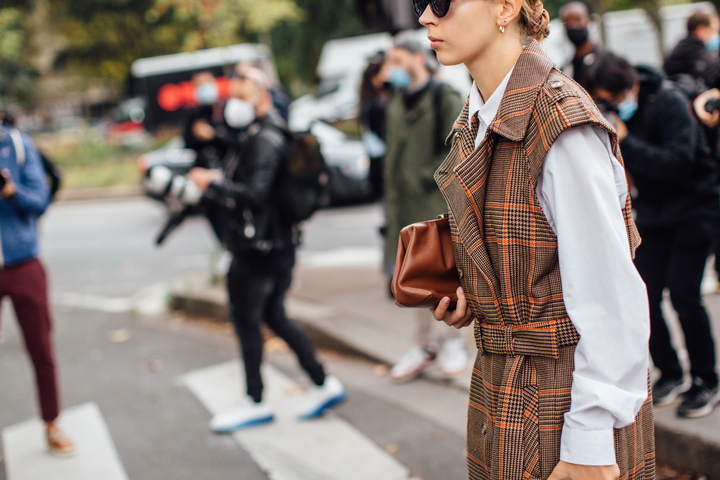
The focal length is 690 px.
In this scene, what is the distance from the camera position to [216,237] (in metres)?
6.95

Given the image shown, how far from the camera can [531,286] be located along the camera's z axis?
151 cm

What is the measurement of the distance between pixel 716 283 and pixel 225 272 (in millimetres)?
3933

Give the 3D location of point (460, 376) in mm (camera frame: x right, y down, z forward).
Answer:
(685, 932, 4693)

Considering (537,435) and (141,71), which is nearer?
(537,435)

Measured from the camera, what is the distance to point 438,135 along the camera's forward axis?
4.58 meters

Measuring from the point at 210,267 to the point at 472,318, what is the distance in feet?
19.6

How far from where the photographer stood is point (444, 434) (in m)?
4.01

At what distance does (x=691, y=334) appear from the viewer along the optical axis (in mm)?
3433

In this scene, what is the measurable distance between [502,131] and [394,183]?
3302mm

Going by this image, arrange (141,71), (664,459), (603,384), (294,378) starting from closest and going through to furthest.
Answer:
(603,384) → (664,459) → (294,378) → (141,71)

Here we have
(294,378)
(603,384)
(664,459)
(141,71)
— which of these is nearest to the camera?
(603,384)

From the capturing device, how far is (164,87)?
25.1 m

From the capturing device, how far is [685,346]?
359 cm

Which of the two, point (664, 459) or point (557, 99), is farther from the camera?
point (664, 459)

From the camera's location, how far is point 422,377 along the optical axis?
487cm

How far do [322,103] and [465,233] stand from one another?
54.5 feet

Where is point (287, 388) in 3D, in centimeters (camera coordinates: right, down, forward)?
(-51, 106, 493)

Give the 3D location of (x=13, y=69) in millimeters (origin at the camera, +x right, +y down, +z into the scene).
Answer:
(-3155, -1551, 6407)

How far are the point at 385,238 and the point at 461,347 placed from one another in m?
0.97

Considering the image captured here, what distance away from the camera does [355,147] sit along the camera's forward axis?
41.5ft

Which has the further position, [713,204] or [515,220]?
[713,204]

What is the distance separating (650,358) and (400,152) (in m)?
2.08
